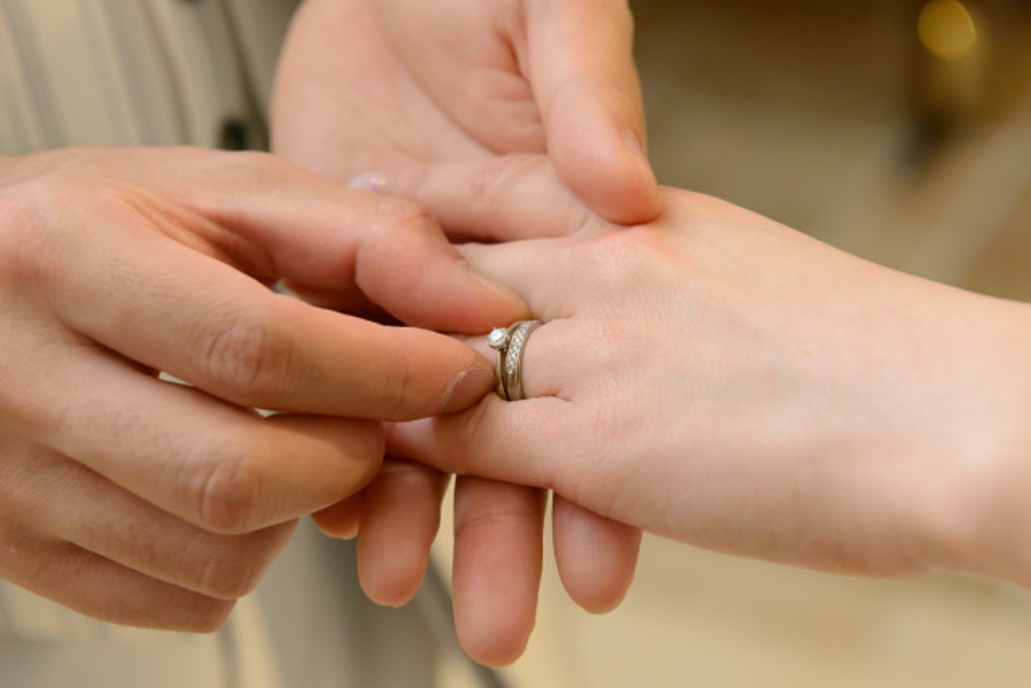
**Estimate the distance between the camera and the silver ring at (511, 356). I need it in inches.**
14.0 inches

**Please estimate how far the spot at (964, 468) lies from the silver ring at (511, 356). I need it in inches.**
4.2 inches

**Distance of the spot at (691, 226) from the lens? I need it in inches.**
14.3 inches

**Tell me if the spot at (964, 468) is nearer to the camera than 16 inches.**
yes

**From the camera's point of view, is the spot at (484, 229) more than 10 inches away?**
yes

